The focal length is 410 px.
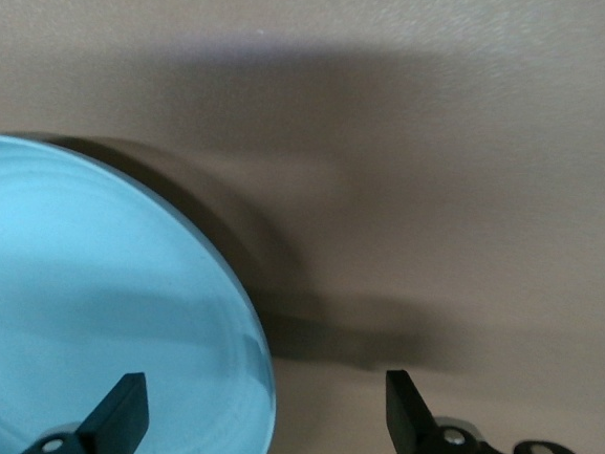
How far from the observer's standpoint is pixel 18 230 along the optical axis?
17.0cm

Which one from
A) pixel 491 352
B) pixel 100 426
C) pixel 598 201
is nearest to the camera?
pixel 100 426

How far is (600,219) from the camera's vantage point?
0.448 feet

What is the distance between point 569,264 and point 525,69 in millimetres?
70

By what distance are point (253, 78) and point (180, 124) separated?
3.2cm

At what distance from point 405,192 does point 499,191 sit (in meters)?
0.031

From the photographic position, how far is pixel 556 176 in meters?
0.134

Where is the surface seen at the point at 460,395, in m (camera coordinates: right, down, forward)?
(0.067, 0.071, 0.171)

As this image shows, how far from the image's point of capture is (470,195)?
140 mm

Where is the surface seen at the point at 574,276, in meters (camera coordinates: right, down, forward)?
(0.097, 0.018, 0.145)

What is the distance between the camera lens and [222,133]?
0.146 metres

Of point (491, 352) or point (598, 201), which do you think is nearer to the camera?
point (598, 201)

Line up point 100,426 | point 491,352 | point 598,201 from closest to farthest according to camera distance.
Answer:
1. point 100,426
2. point 598,201
3. point 491,352

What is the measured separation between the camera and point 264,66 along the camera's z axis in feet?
0.445

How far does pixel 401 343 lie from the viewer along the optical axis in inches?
6.55

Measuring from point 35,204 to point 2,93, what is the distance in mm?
44

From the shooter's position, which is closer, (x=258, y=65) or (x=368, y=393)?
(x=258, y=65)

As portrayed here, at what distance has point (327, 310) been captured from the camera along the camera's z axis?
0.166 m

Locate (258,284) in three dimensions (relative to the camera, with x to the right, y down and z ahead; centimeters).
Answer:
(-1.8, 2.4, 16.7)

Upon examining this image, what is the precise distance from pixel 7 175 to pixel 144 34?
0.081m

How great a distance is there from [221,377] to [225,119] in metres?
0.113

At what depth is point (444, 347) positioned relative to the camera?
16.4 cm

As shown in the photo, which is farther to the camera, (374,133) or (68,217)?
(68,217)
